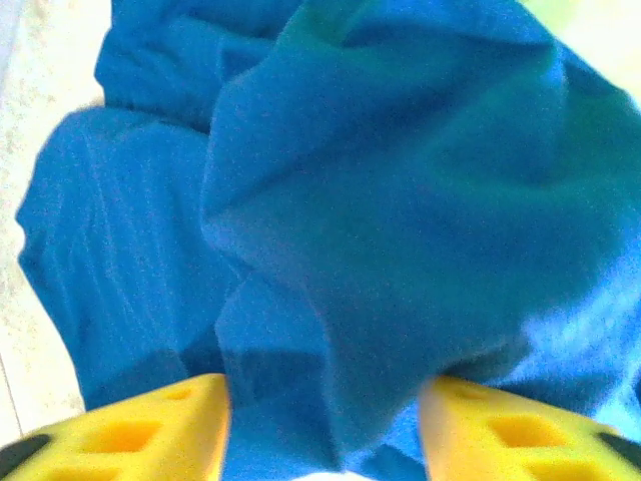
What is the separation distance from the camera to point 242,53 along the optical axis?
209mm

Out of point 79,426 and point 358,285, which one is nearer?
point 79,426

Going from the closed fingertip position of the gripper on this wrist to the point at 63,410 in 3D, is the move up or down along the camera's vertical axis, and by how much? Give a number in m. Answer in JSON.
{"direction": "down", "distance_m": 0.181}

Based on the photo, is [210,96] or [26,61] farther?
[26,61]

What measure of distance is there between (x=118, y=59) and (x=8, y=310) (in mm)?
531

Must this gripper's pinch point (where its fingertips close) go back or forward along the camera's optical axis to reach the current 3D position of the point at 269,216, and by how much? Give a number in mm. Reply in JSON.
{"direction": "forward", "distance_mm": 26}

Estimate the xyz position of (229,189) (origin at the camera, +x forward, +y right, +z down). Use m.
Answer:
(0.128, -0.030, -0.018)

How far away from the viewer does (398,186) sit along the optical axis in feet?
0.356

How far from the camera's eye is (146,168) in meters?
0.266

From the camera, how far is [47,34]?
39.6cm

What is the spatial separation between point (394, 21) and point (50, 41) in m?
0.420

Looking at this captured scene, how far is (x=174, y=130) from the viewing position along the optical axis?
24.9 centimetres

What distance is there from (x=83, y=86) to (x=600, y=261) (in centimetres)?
42.0

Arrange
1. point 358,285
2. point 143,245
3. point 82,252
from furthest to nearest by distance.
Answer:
point 82,252 > point 143,245 > point 358,285

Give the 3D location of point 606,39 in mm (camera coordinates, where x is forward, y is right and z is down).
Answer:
(125, 92, -66)

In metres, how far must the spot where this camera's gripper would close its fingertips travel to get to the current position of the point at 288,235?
0.044

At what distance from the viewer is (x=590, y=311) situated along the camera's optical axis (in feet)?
0.282

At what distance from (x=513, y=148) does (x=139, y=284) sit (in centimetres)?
28.3

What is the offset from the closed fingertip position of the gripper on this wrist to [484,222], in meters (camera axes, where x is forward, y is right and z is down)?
(0.003, 0.039, -0.041)

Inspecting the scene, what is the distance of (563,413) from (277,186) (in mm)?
91

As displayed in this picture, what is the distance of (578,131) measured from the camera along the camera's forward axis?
10.9cm

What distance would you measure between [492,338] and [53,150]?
451 mm

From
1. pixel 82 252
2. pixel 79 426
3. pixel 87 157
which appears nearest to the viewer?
pixel 79 426

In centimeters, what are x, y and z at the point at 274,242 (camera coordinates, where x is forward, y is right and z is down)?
(11.6, -1.3, -0.1)

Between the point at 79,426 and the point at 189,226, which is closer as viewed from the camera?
the point at 79,426

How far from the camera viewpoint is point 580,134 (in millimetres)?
109

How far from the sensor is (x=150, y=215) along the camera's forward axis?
27.2cm
